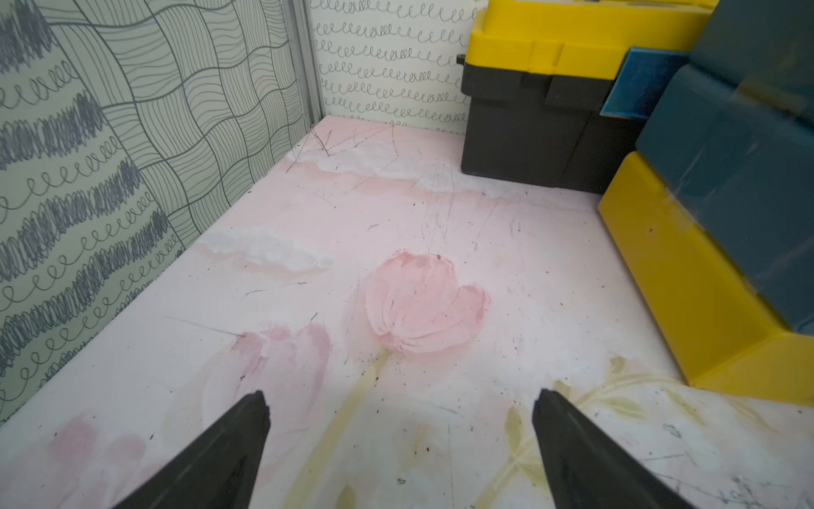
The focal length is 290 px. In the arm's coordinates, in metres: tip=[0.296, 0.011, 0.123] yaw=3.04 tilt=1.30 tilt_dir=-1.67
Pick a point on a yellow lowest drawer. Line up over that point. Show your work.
Yellow lowest drawer: pixel (739, 354)
Spot straight below the gripper: (401, 486)
Gap right in the picture ≈ 0.214 m
Gap up in the picture ≈ 0.054 m
Picture right, in the arm's axes = (cos(yaw), sin(yaw)) = (cos(3.04), sin(3.04)) = (-0.995, 0.101)
Picture up, in the arm's axes = (-sin(yaw), cos(yaw)) = (-0.101, -0.995)
Move = gap right × picture right + gap up × picture up = 0.214 × (-0.995, 0.101) + 0.054 × (-0.101, -0.995) = (-0.218, -0.032) m
Target = tip + move = (0.296, 0.011) + (-0.218, -0.032) = (0.078, -0.021) m
Length of the move = √((-0.218)² + (-0.032)²) = 0.220 m
Lined up to begin with (within 0.02 m)? 0.220 ≥ 0.02, so no
